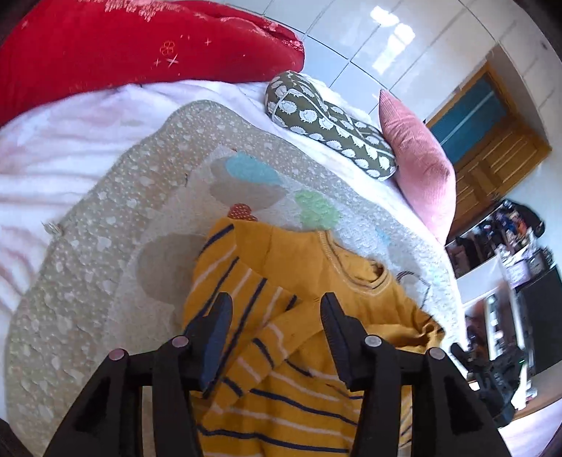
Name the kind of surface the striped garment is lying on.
A grey patterned padded mat
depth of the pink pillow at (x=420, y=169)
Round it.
Approximately 45 cm.
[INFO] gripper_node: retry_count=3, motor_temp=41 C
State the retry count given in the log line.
The retry count is 3.
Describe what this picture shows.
Two black gripper fingers reach over a mustard-yellow striped garment on a grey patterned mat, with small pink and green patterned cushions and a red cushion around it.
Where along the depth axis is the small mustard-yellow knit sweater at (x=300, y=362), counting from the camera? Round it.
Approximately 19 cm.
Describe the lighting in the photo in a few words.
Bright and fairly even
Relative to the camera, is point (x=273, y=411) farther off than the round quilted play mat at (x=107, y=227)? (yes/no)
No.
